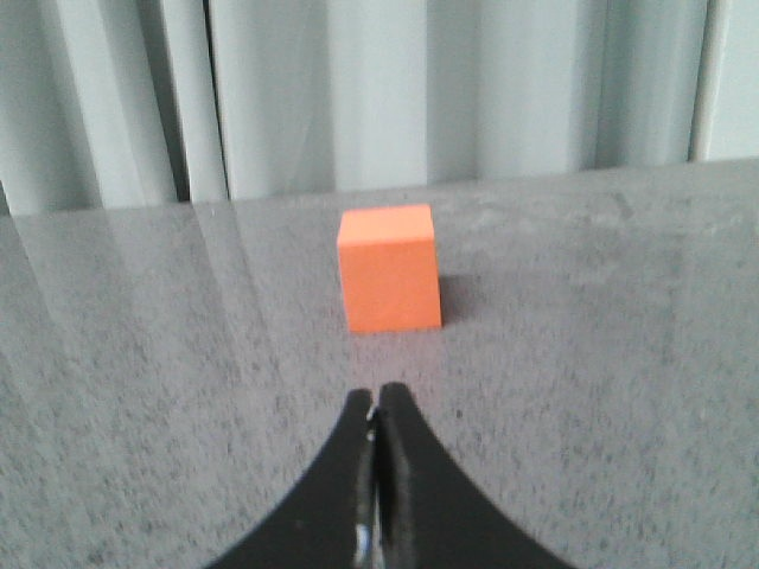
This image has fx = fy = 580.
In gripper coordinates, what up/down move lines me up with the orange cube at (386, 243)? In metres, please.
down 0.04 metres
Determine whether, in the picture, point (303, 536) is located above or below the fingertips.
below
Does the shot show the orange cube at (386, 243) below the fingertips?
no
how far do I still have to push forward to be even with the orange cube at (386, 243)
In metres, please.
0.23 metres
